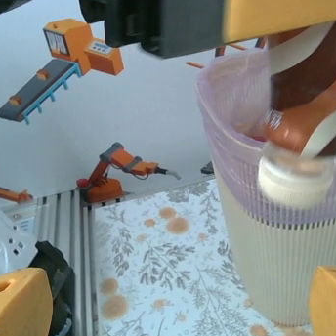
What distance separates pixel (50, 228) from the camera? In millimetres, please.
748 millimetres
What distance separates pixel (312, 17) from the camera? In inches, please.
4.4 inches
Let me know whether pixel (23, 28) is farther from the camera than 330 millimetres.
yes
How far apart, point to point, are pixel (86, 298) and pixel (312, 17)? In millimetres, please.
582 millimetres
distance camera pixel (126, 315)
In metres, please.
0.575 metres
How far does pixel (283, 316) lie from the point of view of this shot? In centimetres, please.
51.1 centimetres
